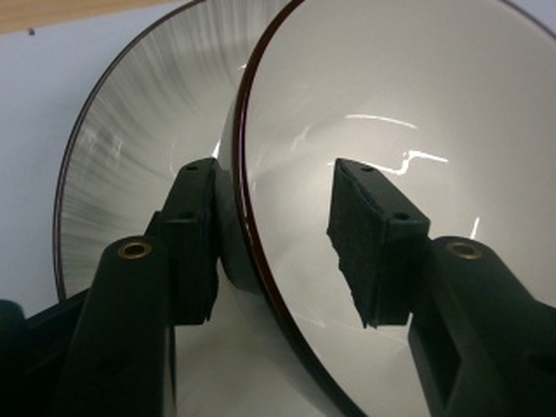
The camera is separated from the spot at (x=219, y=136) by 13.8 centimetres.
The actual distance between the spot at (x=219, y=136) and the spot at (x=120, y=148) is close to 3.9 centimetres.
From where the picture was taken, the spot at (x=155, y=113) is about 12.0 centimetres away.
From the viewpoint of this photo, the spot at (x=112, y=185) is 10.6 centimetres away.
